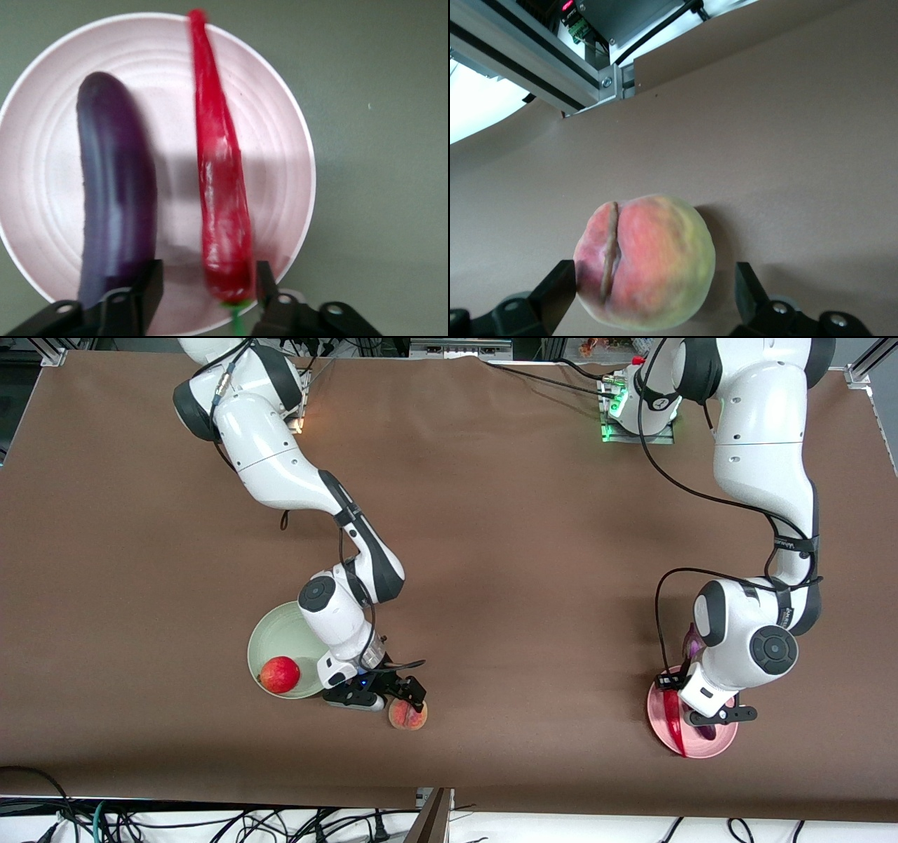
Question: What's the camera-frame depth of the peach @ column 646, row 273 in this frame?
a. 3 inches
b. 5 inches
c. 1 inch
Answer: b. 5 inches

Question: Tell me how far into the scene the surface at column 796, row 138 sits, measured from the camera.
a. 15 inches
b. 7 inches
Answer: b. 7 inches

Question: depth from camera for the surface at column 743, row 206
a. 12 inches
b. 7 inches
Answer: b. 7 inches

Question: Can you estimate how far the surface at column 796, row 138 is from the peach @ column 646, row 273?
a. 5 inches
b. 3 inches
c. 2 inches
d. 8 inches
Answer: a. 5 inches

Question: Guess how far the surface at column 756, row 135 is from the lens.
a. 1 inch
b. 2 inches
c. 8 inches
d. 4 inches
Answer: c. 8 inches

